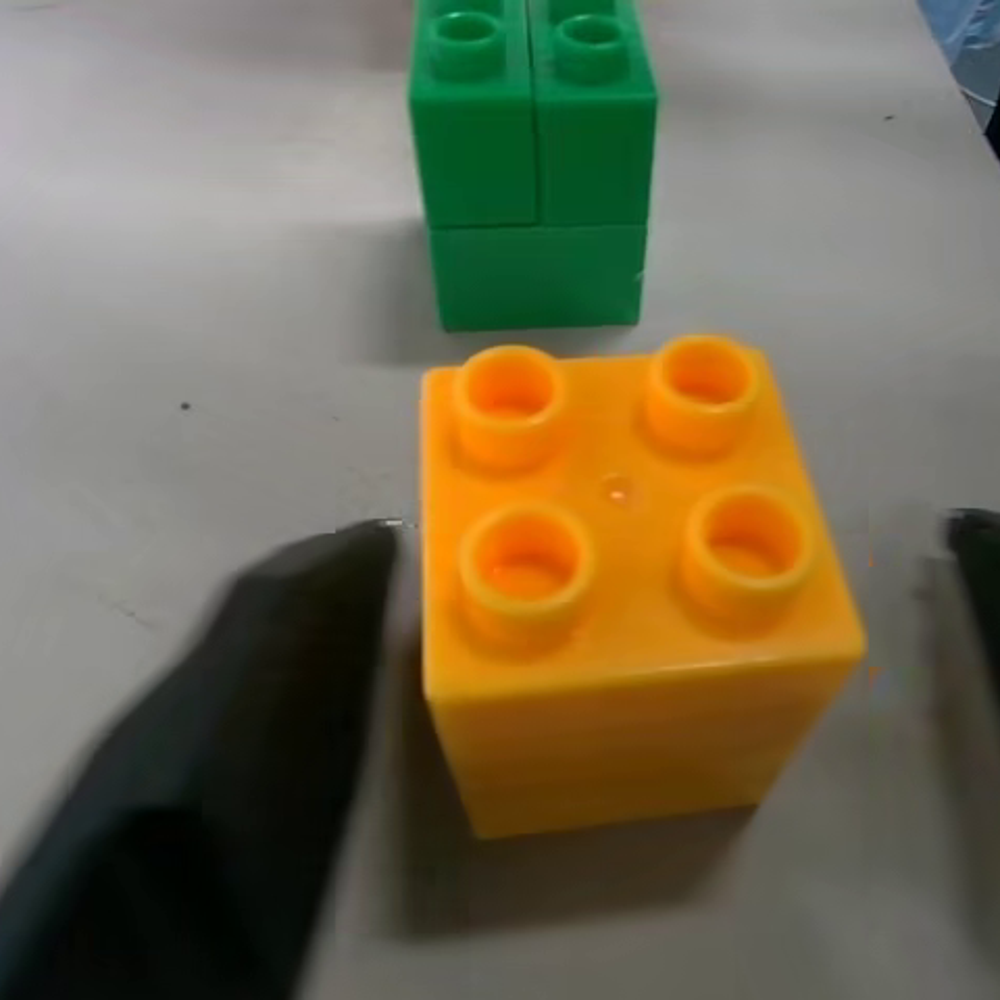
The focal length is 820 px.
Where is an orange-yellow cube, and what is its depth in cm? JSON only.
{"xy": [623, 573], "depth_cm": 6.7}
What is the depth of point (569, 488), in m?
0.072
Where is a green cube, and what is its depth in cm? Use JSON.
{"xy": [526, 159], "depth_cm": 10.4}
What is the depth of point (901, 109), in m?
0.169
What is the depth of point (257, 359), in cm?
11.8
